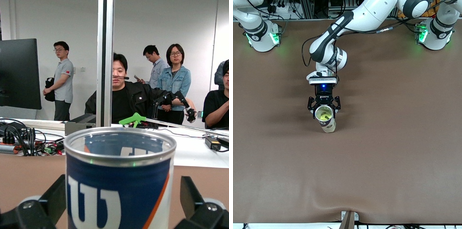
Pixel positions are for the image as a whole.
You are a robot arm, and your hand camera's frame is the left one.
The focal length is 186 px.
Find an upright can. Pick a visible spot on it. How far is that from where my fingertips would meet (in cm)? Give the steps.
Where the fingertips would meet: pixel (126, 186), depth ≈ 16.4 cm
Upright can: pixel (120, 181), depth ≈ 9.4 cm
Ahead = object depth - fingertip depth = 9.4 - 16.4 = -7.0 cm
Right of the fingertips ≈ 0.1 cm
Down from the fingertips ≈ -2.9 cm
Distance = sqrt(ahead^2 + right^2 + down^2) = sqrt((-7.0)^2 + 0.1^2 + (-2.9)^2) = 7.6 cm
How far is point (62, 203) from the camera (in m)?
0.13
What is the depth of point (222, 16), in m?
3.25
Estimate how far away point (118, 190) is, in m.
0.10
